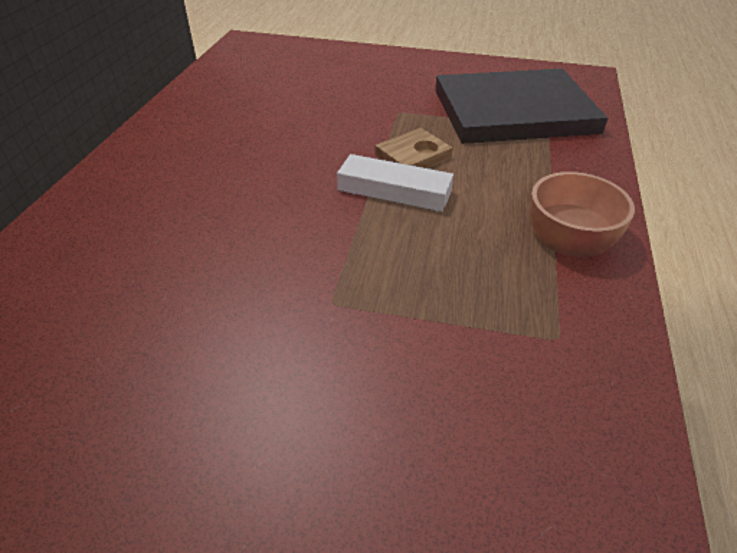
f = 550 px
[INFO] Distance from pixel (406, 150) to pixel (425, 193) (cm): 11 centimeters
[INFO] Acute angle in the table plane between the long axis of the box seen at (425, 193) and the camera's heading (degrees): 71 degrees
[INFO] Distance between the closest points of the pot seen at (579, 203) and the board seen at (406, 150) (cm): 15 centimeters
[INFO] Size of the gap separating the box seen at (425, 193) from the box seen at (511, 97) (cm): 11 centimeters
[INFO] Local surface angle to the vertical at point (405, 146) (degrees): 90 degrees
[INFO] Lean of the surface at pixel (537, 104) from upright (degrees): 90 degrees
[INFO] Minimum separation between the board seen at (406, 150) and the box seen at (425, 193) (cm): 1 centimeter
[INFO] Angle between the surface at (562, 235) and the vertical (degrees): 7 degrees
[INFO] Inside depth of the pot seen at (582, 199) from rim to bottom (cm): 4 centimeters
